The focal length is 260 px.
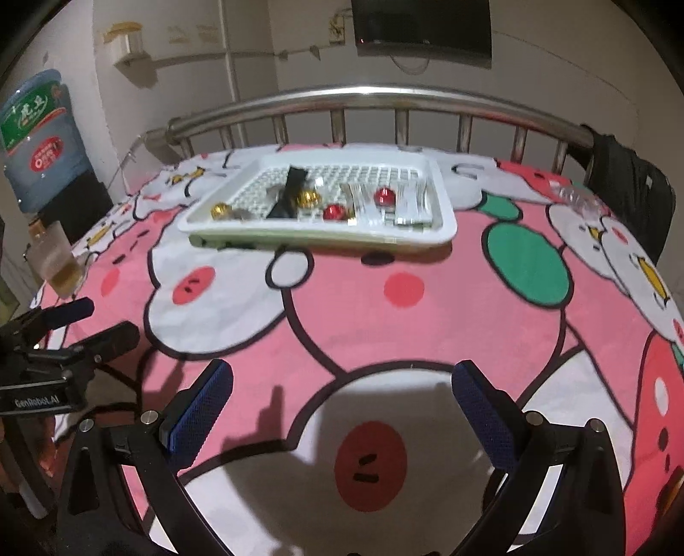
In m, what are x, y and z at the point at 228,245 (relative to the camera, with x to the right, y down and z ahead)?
(-0.131, -0.048, 0.288)

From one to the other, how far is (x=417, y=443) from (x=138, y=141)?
0.859 m

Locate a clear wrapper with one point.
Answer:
(576, 197)

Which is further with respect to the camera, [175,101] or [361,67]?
[361,67]

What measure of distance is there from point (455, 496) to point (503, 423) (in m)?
0.091

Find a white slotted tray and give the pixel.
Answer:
[444, 213]

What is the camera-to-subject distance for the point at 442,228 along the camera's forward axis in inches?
8.70

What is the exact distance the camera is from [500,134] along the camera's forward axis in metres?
1.147

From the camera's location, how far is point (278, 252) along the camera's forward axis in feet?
0.881

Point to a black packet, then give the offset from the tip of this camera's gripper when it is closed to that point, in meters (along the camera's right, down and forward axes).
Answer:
(290, 192), offset (-0.062, -0.150, 0.175)

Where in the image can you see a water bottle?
(38, 137)

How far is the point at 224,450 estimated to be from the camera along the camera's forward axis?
134 mm

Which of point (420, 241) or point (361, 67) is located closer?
point (420, 241)

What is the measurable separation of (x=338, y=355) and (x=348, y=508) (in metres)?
0.105

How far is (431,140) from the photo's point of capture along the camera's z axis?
1.307 meters

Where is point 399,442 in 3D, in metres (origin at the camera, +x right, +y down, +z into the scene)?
(0.036, 0.094, 0.135)

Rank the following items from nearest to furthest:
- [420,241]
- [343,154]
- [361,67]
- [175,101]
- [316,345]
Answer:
[316,345] → [420,241] → [343,154] → [175,101] → [361,67]

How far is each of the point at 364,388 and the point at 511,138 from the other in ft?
5.543

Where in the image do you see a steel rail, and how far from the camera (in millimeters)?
[384,96], 426 millimeters

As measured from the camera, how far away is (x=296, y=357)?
18.3 cm

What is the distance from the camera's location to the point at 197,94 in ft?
2.147

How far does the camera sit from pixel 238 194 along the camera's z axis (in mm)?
365
